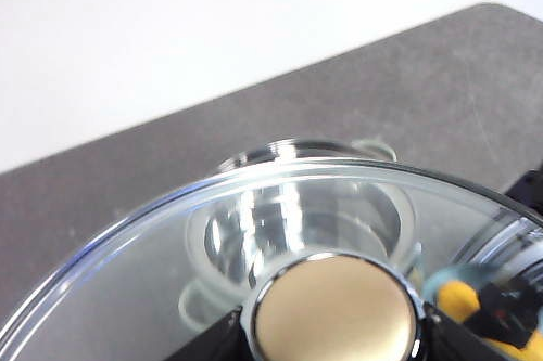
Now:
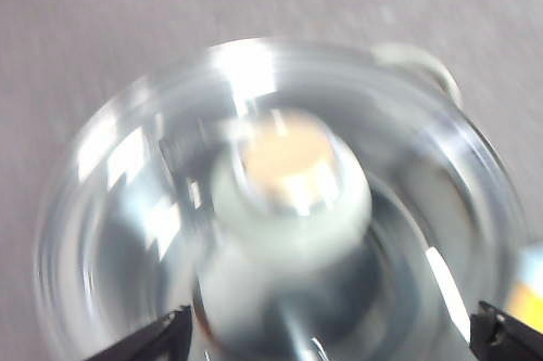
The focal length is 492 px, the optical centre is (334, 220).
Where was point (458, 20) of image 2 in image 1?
[425, 142]
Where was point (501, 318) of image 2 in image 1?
on the gripper
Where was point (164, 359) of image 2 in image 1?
on the gripper
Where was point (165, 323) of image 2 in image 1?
on the gripper
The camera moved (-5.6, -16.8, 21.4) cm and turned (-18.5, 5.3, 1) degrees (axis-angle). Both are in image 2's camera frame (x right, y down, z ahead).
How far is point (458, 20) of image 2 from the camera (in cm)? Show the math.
Same point in image 1: (425, 142)
Lens distortion: small
Without the rotation = (425, 142) rotated by (18.5, -5.3, -1) degrees = (383, -35)
Shift in x = 383 - 458 = -75 px
Pixels from centre = 383 - 334 = 49 px
Depth = (focal length * move right - pixels from centre * move ahead) / shift = (492 * (-5.6) - 49 * 21.4) / (-75) = (-2755.2 - 1048.6) / (-75) = -3803.8 / (-75) = 50.7 cm
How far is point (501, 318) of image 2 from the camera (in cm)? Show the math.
Same point in image 1: it moves with the camera, so can't triangulate
Depth by eye: about 11.7 cm
